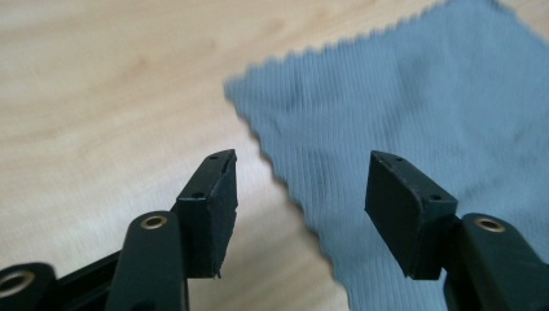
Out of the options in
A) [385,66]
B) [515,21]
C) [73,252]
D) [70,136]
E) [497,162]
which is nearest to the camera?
[73,252]

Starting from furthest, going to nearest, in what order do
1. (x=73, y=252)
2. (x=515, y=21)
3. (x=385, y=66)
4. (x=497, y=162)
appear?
1. (x=515, y=21)
2. (x=385, y=66)
3. (x=497, y=162)
4. (x=73, y=252)

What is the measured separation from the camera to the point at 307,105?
0.160m

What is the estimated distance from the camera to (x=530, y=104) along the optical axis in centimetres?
18.2

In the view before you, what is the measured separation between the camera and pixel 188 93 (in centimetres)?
15.4

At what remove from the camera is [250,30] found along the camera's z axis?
0.182 metres

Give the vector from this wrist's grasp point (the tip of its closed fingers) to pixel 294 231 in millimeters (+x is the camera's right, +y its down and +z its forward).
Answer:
(-1, 27, 14)

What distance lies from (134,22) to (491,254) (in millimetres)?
203

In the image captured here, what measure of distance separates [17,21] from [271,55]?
14.8 centimetres

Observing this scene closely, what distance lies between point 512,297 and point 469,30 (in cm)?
23.0

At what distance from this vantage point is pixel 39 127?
135 millimetres

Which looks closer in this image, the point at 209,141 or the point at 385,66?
the point at 209,141

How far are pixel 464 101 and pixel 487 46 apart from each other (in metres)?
0.065

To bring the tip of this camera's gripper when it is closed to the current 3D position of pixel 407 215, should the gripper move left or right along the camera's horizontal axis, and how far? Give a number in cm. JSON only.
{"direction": "right", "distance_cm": 2.5}

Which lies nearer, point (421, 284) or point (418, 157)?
point (421, 284)

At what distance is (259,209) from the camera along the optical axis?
13.0cm

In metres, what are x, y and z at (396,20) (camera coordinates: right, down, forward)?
(0.090, -0.100, 0.206)

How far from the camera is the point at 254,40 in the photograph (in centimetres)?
17.8

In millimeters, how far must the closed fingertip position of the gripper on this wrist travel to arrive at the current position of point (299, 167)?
29

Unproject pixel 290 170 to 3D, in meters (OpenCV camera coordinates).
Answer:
(0.008, 0.007, 0.141)

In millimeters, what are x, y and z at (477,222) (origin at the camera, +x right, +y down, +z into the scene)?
(47, 15, 65)

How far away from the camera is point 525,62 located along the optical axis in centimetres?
20.1

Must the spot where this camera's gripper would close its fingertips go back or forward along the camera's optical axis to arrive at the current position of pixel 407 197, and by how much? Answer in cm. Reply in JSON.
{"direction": "back", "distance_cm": 4.0}

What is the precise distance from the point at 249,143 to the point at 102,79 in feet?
0.287

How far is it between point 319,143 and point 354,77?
0.056 m

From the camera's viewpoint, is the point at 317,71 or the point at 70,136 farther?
the point at 317,71

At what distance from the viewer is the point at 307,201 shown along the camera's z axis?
134 millimetres
